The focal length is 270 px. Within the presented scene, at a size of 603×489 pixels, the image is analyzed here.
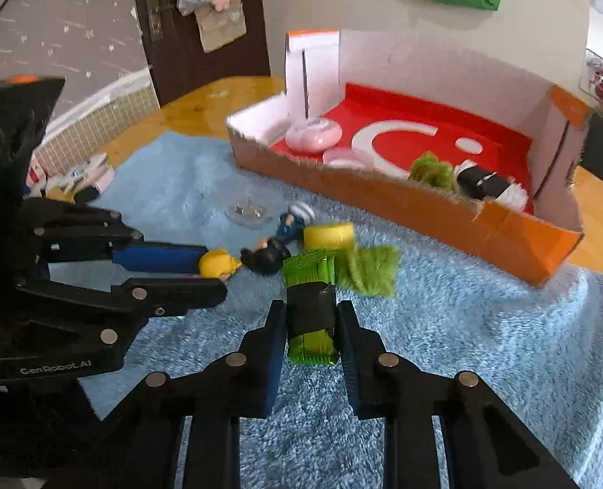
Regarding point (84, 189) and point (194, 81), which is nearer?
point (84, 189)

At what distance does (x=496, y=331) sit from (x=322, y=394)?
0.096 metres

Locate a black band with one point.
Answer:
(311, 320)

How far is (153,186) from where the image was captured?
9.03 inches

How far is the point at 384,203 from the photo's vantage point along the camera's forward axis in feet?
0.499

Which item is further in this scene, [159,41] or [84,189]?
[159,41]

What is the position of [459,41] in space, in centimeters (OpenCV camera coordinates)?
(65.1, -85.0, 72.2)

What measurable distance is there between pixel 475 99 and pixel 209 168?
292 millimetres

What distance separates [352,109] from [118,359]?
331 millimetres

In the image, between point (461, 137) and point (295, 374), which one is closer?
point (295, 374)

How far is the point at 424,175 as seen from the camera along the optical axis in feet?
0.521

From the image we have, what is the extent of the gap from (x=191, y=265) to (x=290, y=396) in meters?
0.088

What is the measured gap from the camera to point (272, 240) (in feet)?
0.478

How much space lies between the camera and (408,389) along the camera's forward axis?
0.061m

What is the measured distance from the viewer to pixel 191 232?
180 mm

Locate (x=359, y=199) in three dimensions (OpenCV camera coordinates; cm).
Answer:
(3.6, -2.9, 16.5)

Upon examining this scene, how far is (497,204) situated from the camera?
3.89 inches

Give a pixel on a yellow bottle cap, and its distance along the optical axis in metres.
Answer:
(328, 236), 0.140 metres

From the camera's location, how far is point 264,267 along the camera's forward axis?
0.470 feet
